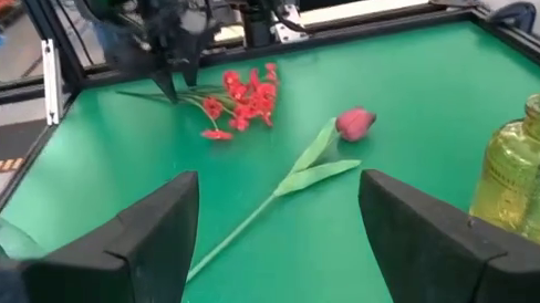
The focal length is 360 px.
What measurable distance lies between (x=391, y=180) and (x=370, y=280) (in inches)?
9.15

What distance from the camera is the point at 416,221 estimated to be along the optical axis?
80 millimetres

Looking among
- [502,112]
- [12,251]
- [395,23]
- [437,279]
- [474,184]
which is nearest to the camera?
[437,279]

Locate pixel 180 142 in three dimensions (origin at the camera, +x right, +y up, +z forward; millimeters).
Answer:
(-122, 13, 481)

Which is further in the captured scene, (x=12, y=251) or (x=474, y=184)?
(x=474, y=184)

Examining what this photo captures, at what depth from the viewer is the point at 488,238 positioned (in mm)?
70

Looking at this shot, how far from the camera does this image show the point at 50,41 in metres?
0.589

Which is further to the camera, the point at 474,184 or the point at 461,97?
the point at 461,97

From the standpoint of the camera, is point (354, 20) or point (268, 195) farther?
point (354, 20)

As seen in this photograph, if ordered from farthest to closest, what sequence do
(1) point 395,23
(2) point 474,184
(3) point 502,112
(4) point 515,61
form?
(1) point 395,23
(4) point 515,61
(3) point 502,112
(2) point 474,184

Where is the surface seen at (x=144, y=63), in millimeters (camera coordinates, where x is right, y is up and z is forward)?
(-164, 115, 449)

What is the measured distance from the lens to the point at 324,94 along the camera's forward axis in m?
0.521

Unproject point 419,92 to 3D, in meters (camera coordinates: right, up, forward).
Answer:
(0.199, 0.080, 0.491)

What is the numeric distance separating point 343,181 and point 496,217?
0.139m

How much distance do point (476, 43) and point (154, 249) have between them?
24.85 inches

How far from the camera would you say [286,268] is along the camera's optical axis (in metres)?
0.322

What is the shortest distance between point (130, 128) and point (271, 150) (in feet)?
0.762

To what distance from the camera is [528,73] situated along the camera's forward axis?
490 mm

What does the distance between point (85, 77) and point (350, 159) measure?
52.6 cm

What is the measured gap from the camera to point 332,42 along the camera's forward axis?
0.636 metres

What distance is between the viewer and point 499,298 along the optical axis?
61 mm

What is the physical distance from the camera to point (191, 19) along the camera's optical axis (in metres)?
0.452

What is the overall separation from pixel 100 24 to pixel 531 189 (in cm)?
45.3
